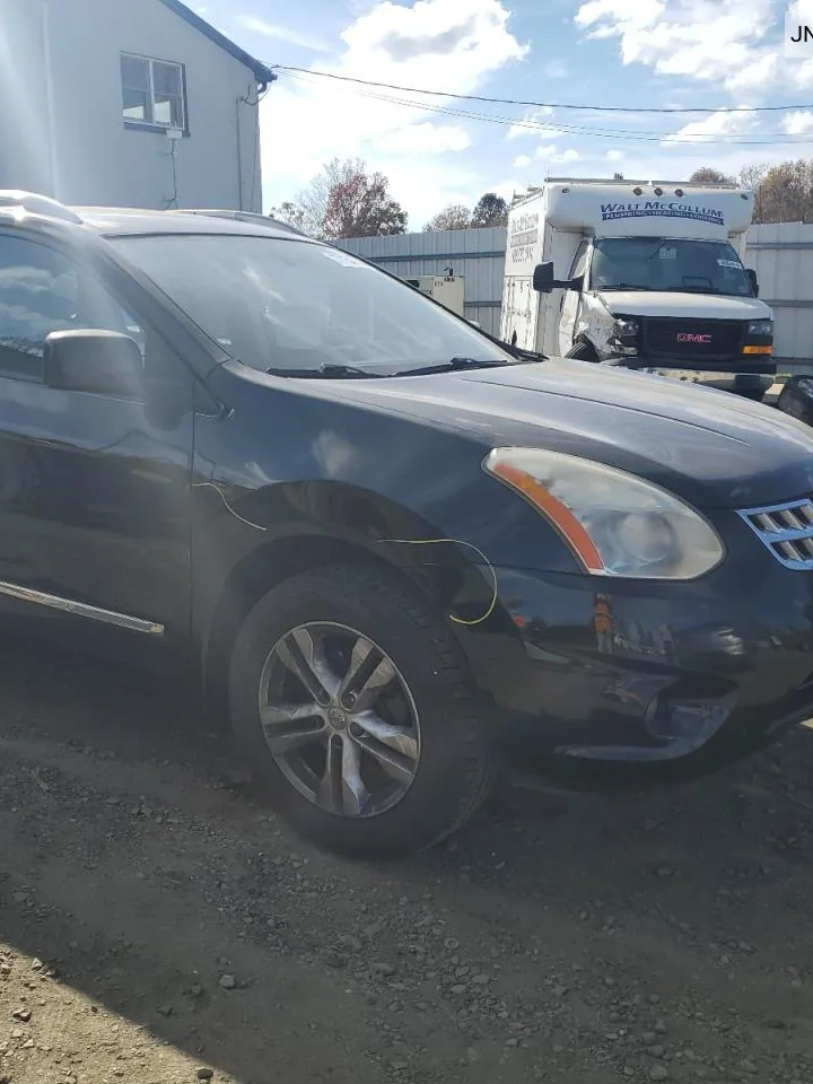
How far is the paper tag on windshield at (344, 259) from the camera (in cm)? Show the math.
Opposite edges: (332, 249), (368, 266)
Real size ≈ 15.8 cm
Size in the image = sqrt((368 - 332)^2 + (266 - 249)^2) = 40 px
Focal length ≈ 1170 px
Distance = focal length * real size / size in the image = 1170 * 15.8 / 40 = 462.1 cm
